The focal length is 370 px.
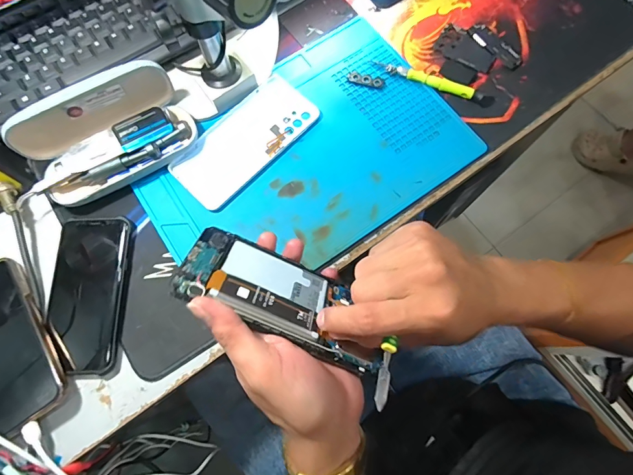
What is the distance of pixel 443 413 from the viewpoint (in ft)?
1.37

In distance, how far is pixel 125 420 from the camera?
0.33 metres

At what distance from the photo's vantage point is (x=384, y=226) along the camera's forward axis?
0.38 m

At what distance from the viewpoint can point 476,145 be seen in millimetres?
401

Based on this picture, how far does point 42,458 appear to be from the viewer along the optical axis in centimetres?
30.0

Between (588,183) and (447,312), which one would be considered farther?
(588,183)

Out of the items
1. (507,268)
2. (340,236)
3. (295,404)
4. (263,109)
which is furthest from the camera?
(263,109)

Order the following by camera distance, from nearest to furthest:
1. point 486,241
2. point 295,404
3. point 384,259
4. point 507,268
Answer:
point 295,404
point 384,259
point 507,268
point 486,241

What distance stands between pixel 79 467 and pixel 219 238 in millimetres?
242

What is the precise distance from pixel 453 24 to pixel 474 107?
0.12 meters

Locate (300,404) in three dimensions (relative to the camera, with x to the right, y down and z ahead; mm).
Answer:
(-9, 97, 214)

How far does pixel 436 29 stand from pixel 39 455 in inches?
23.11

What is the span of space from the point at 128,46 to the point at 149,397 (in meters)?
0.35

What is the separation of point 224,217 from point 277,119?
127 mm

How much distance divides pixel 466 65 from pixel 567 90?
11.7cm

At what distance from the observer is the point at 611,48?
0.43 metres

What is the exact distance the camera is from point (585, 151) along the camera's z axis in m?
1.12

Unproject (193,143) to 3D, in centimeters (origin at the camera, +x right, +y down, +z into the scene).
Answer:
(-13.2, -10.1, 39.6)

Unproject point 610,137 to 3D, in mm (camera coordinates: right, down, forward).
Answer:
(859, -292, 1074)

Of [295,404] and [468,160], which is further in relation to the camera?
[468,160]

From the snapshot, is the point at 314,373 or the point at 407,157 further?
the point at 407,157

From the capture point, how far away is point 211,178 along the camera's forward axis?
39.1 cm

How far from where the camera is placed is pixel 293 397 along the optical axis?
0.702 ft
